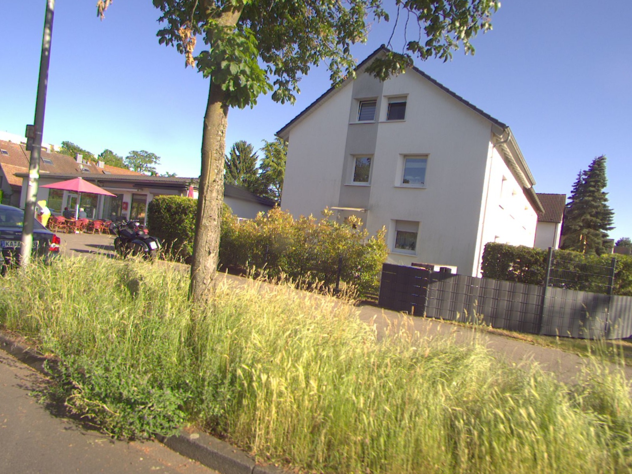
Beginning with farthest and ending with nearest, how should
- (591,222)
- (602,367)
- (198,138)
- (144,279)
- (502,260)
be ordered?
(591,222) → (502,260) → (602,367) → (144,279) → (198,138)

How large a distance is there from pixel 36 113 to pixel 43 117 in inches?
3.8

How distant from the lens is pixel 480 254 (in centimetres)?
1505

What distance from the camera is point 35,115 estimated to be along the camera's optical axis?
6.43 metres

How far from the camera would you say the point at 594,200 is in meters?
42.8

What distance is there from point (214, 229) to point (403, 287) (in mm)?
5701

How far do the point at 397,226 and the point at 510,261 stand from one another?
525cm

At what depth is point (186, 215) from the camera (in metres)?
13.4

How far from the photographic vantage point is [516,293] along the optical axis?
8442 millimetres

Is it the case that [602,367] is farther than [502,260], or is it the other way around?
[502,260]

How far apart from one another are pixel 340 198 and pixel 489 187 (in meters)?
6.55

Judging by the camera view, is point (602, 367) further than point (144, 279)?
Yes

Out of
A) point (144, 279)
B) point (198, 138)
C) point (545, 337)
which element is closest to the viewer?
point (198, 138)

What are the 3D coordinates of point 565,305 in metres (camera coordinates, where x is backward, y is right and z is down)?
(-8.42, 5.54, 1.45)

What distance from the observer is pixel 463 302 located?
8.65m

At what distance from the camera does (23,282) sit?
609 cm

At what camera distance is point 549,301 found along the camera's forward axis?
8.34 metres

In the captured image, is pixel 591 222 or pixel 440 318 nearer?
pixel 440 318

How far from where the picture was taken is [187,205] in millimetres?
13181

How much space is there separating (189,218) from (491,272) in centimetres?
1038

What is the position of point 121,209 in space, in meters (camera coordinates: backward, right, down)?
(-24.67, -12.02, -1.61)

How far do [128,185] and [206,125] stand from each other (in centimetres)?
2261

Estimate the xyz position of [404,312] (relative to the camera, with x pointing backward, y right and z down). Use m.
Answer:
(-9.00, 2.08, 1.69)
